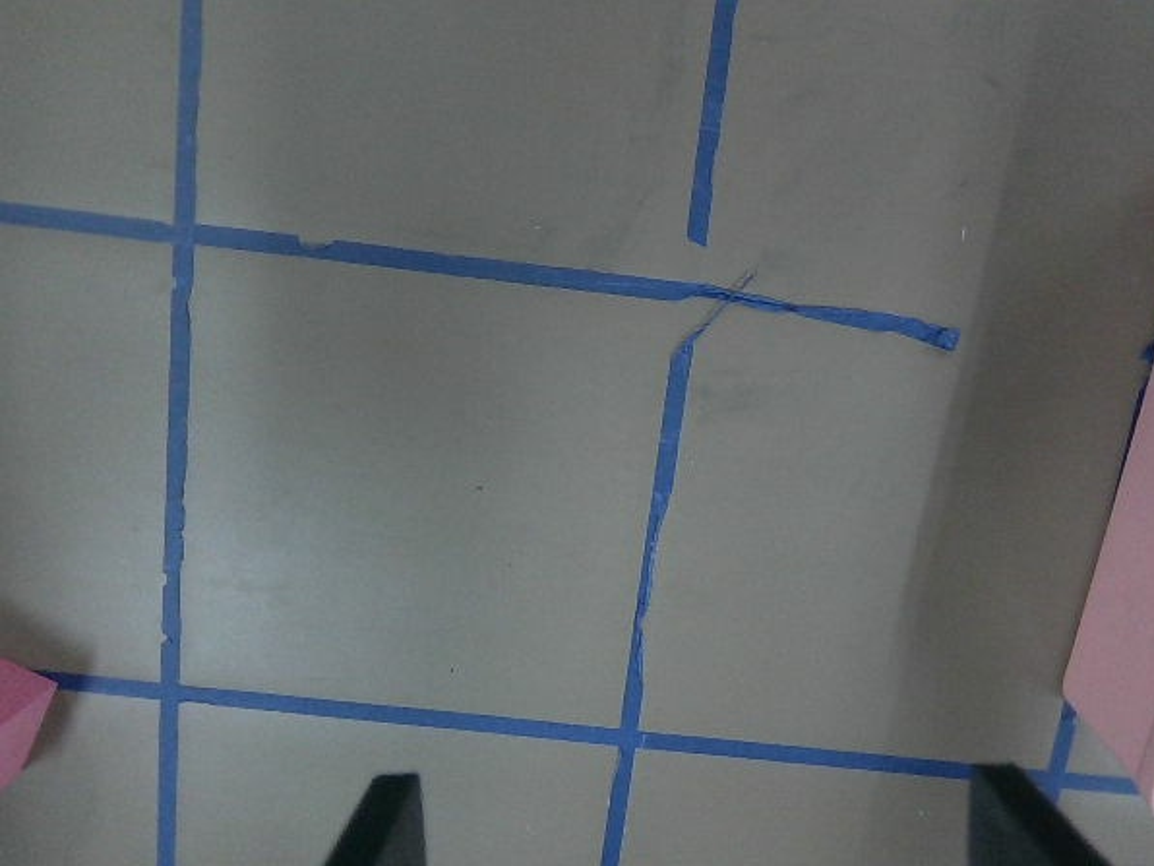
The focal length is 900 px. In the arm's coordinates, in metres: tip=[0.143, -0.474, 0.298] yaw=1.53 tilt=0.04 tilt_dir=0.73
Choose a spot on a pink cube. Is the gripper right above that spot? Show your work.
Pink cube: at (24, 690)
Spot straight below the gripper: (635, 502)
Gap right in the picture ≈ -0.308 m
Gap up in the picture ≈ -0.084 m
Picture right, in the arm's axes = (cos(yaw), sin(yaw)) = (cos(1.53), sin(1.53)) = (0.041, 0.999)
Picture up, in the arm's axes = (-sin(yaw), cos(yaw)) = (-0.999, 0.041)
Move = gap right × picture right + gap up × picture up = -0.308 × (0.041, 0.999) + (-0.084) × (-0.999, 0.041) = (0.071, -0.311) m
New position = tip + move = (0.143, -0.474) + (0.071, -0.311) = (0.214, -0.785) m
Distance to move = √(0.071² + (-0.311)²) = 0.319 m
Lined up (within 0.02 m)? 0.319 ≥ 0.02, so no
